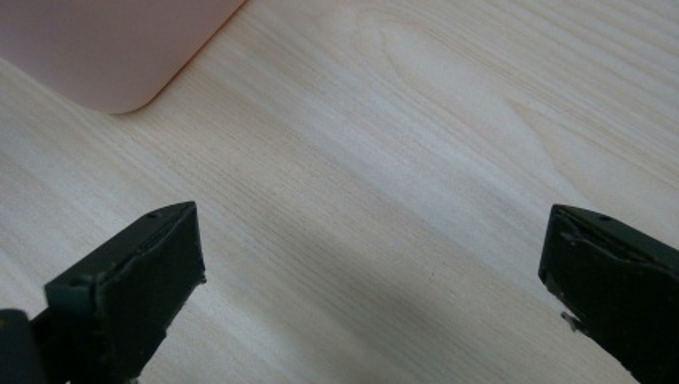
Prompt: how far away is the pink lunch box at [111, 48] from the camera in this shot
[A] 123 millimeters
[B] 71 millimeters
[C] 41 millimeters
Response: [A]

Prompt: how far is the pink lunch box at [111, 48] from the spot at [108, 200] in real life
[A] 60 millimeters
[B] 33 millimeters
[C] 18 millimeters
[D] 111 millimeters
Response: [A]

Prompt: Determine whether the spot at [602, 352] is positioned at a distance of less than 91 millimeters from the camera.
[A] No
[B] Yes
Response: [A]

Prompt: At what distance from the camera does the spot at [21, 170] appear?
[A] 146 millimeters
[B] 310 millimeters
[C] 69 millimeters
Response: [A]

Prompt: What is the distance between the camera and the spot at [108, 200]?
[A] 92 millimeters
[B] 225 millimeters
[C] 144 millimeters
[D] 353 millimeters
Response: [C]

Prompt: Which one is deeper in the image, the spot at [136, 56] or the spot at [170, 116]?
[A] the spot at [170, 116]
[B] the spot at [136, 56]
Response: [A]

